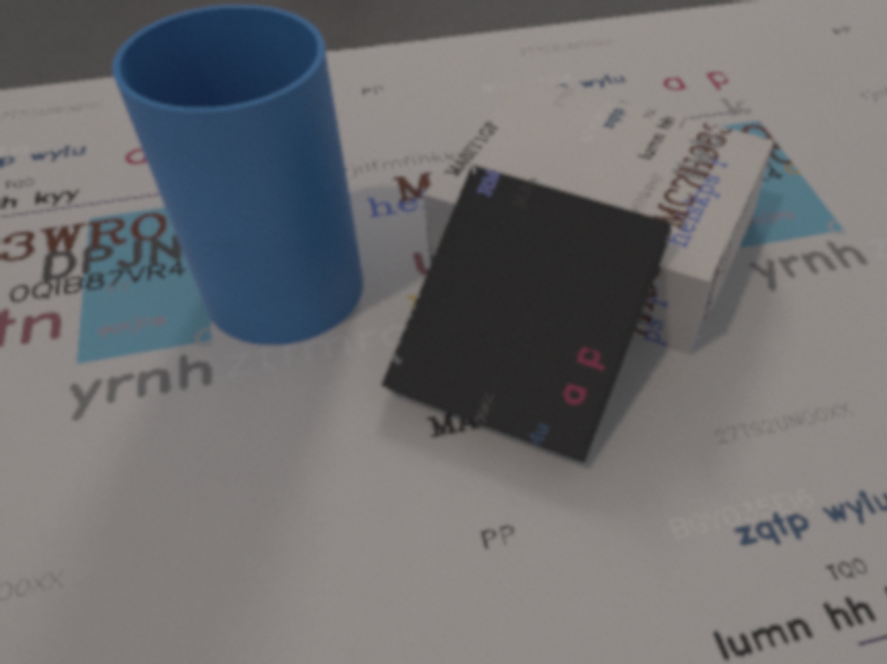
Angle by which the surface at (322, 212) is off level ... 90°
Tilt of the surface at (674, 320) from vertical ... 0°
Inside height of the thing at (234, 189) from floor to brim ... 3.7 in
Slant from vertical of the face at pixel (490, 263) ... 59°
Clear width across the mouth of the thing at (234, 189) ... 2.3 in
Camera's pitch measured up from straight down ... 44°
